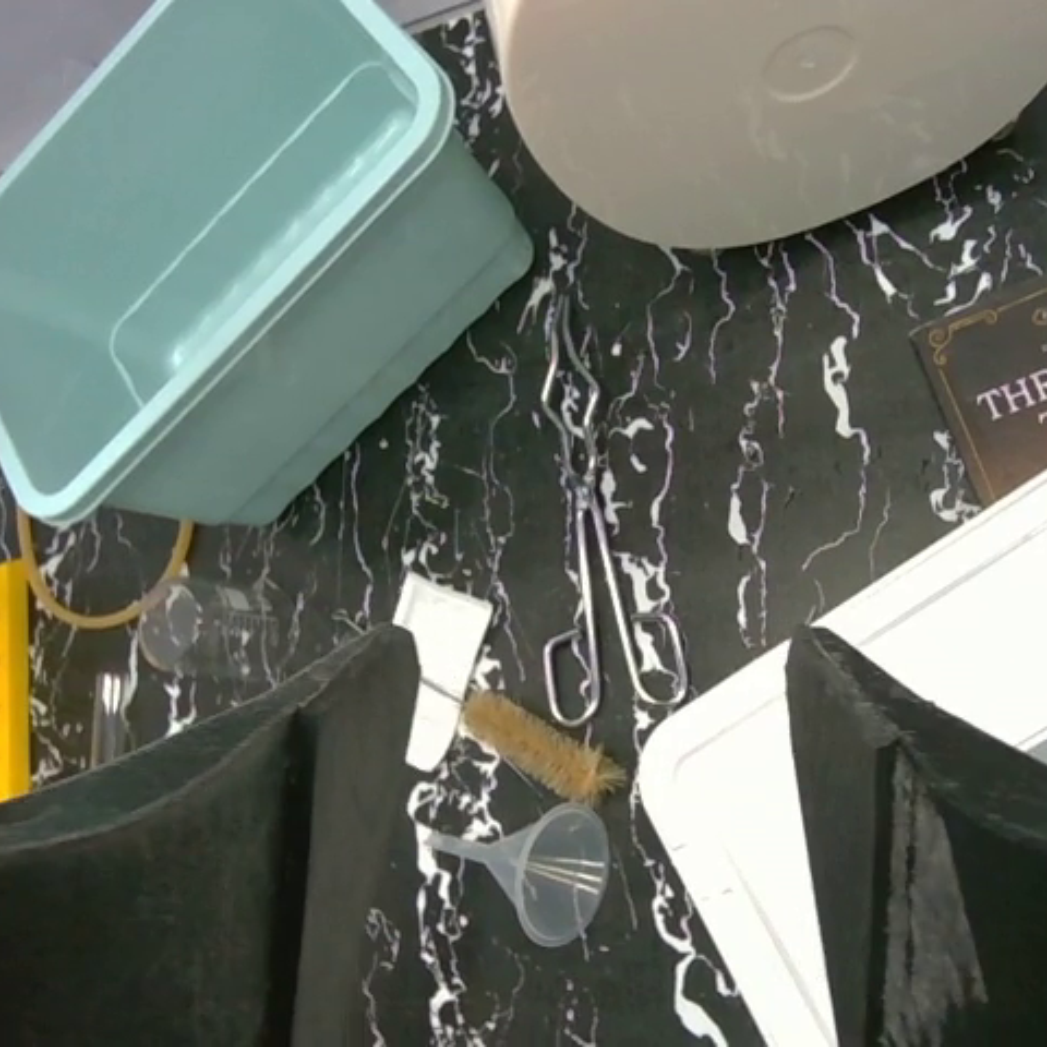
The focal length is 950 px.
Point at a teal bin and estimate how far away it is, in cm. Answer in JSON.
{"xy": [241, 241], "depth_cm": 61.6}
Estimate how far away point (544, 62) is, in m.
0.33
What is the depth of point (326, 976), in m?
0.11
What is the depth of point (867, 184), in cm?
44.9
